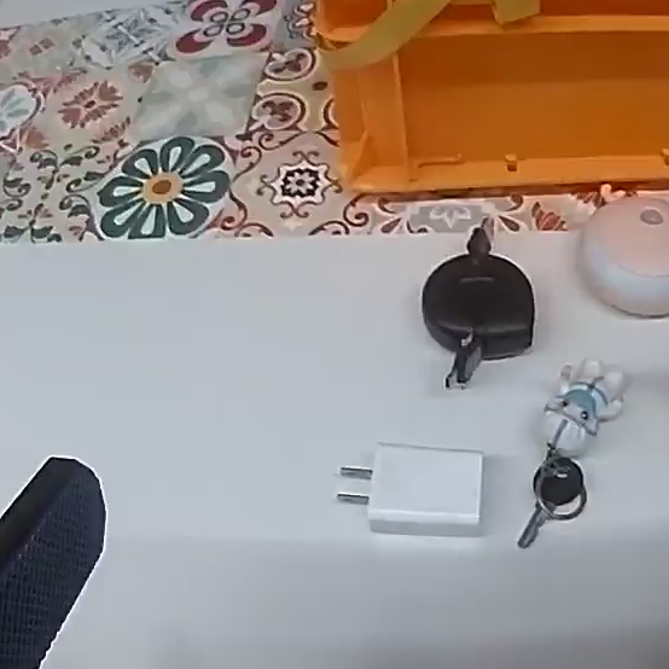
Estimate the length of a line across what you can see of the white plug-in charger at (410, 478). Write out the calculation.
True size ≈ 3.8 cm
Edges: (409, 534), (412, 446)
Apparent size = sqrt((412 - 409)^2 + (534 - 446)^2) = 88 px
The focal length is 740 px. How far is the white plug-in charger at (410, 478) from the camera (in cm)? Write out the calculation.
Depth = focal length * true size / apparent size = 740 * 3.8 / 88 = 32.0 cm
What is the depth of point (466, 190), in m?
0.439
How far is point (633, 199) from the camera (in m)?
0.386
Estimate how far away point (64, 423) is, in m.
0.352
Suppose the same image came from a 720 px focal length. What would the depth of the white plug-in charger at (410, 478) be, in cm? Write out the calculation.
Depth = focal length * true size / apparent size = 720 * 3.8 / 88 = 31.1 cm
